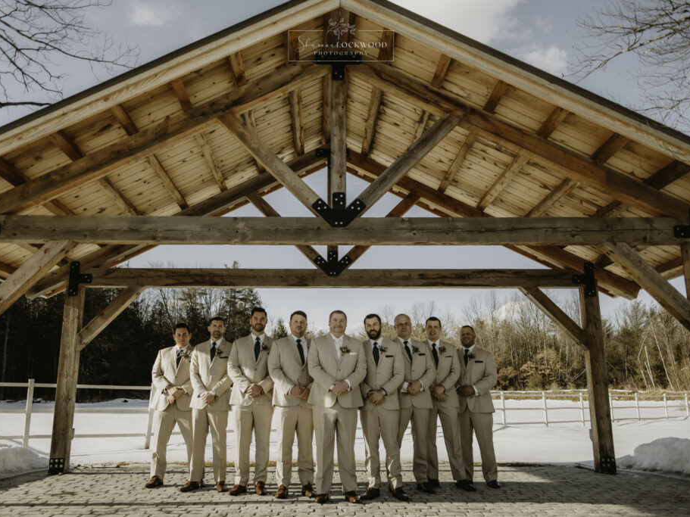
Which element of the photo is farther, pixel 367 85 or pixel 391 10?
pixel 367 85

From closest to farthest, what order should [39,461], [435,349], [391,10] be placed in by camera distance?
[391,10]
[435,349]
[39,461]

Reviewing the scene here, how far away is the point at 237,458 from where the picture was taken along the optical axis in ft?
17.1

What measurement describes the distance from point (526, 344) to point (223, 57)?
3272cm

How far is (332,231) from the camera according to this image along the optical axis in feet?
17.3

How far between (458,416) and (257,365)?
2.46 meters

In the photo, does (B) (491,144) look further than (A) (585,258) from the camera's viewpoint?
No

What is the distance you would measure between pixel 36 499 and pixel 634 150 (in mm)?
6825

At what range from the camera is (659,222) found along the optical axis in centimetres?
543

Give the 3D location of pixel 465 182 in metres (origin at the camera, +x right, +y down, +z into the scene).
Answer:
(1.76, -1.11, 7.53)

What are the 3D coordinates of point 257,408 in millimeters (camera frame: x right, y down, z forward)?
(-902, 1538, 5254)

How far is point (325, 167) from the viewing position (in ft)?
28.8

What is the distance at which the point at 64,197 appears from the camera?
6311 mm

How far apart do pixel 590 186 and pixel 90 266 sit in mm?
6634

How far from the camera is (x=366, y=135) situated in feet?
24.9

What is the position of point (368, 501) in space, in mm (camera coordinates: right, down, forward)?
(219, 2285, 4833)

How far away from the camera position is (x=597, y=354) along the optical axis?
286 inches

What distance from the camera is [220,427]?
5472mm

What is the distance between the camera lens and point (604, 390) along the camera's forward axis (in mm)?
7213

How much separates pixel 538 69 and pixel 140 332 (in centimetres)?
2400

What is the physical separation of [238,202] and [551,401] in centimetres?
1870

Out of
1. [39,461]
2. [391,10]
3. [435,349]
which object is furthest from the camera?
[39,461]
